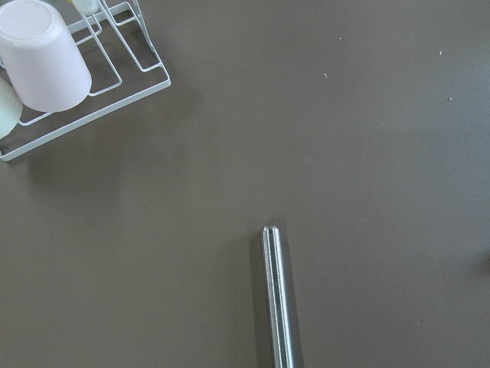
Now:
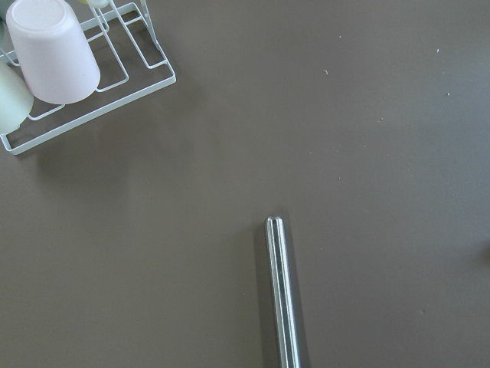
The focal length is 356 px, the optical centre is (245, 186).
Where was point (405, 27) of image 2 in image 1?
[407, 28]
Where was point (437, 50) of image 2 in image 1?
[440, 52]
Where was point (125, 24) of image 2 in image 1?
[117, 26]
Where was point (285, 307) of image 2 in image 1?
[281, 318]
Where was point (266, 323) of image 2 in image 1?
[262, 334]
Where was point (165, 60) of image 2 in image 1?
[160, 63]
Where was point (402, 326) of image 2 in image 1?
[399, 337]
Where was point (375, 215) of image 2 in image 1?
[373, 224]
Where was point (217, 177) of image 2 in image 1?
[212, 184]
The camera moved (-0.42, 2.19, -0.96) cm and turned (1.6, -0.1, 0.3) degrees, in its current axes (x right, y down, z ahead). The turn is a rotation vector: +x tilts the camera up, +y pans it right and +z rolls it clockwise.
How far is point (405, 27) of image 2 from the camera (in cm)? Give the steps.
Same point in image 1: (407, 28)
Lens distortion: small
Without the rotation = (407, 28) rotated by (-1.6, 0.1, -0.3) degrees = (405, 39)
Disparity in y = 39 - 27 = 12 px
Pixels from centre = 39 - 186 = -147 px
Depth = (focal length * move down - pixels from centre * move ahead) / disparity = (356 * 2.19 - (-147) * (-0.96)) / 12 = (779.64 - 141.12) / 12 = 638.52 / 12 = 53.2 cm
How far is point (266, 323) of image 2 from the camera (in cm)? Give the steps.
Same point in image 1: (262, 334)
Lens distortion: small
Without the rotation = (262, 334) rotated by (-1.6, 0.1, -0.3) degrees = (264, 346)
Disparity in y = 346 - 323 = 23 px
Pixels from centre = 346 - 186 = 160 px
Depth = (focal length * move down - pixels from centre * move ahead) / disparity = (356 * 2.19 - 160 * (-0.96)) / 23 = (779.64 - (-153.6)) / 23 = 933.24 / 23 = 40.6 cm
